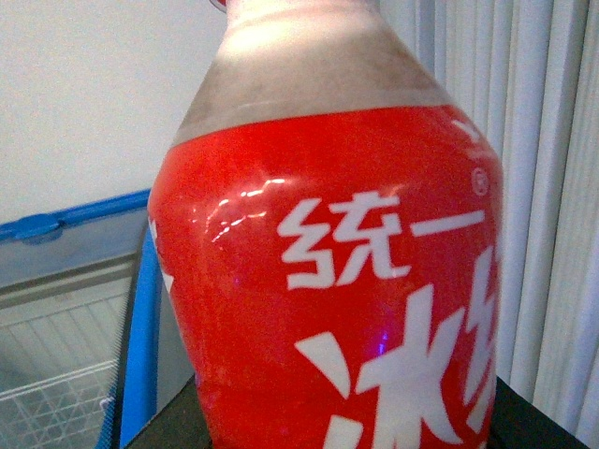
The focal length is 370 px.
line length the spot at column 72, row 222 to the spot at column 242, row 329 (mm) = 848
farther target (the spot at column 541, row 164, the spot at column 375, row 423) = spot at column 541, row 164
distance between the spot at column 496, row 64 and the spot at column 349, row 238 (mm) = 398
